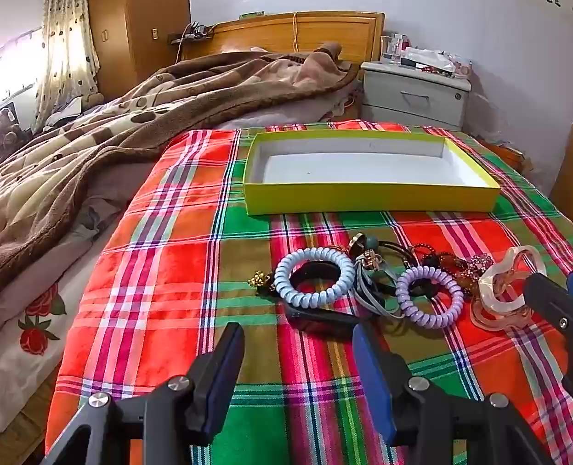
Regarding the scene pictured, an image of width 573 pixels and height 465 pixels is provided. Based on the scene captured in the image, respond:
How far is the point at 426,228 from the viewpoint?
9.50 inches

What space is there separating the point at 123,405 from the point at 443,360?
0.170m

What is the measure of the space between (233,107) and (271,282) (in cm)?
56.3

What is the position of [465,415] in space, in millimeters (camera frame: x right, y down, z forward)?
(52, 53, 57)

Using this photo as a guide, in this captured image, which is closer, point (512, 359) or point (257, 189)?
point (512, 359)

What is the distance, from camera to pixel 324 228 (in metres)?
0.247

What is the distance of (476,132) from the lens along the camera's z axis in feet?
3.276

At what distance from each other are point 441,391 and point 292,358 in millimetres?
104

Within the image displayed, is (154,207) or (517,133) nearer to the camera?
(154,207)

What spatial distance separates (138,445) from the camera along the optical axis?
10.6 centimetres

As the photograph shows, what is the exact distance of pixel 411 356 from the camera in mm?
149

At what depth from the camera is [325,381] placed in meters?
0.142

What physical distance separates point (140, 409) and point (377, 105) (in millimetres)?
1089

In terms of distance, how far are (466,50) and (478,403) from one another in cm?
151.9

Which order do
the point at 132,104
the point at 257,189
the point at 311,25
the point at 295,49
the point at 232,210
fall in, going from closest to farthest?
1. the point at 257,189
2. the point at 232,210
3. the point at 132,104
4. the point at 311,25
5. the point at 295,49

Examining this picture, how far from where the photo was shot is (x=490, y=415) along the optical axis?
52mm

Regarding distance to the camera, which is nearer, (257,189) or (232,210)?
(257,189)

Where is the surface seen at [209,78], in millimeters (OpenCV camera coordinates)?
(-343, -685, 1086)

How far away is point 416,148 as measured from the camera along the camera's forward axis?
0.368 metres

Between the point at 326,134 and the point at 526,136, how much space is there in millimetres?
1315

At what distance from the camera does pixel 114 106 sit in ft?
3.071

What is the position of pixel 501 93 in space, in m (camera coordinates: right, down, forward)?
(1.011, -0.702, 0.942)

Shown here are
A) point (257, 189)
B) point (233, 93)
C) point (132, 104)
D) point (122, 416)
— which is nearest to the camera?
point (122, 416)
